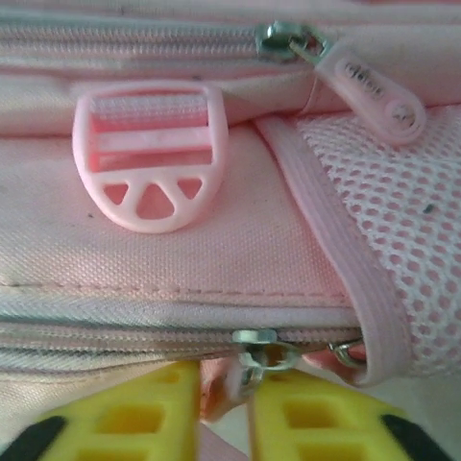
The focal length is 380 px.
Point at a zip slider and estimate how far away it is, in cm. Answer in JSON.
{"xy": [388, 108], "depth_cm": 11.3}
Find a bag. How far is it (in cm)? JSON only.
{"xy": [328, 237], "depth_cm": 9.7}
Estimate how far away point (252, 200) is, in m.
0.11
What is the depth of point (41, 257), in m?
0.09
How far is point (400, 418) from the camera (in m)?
0.06
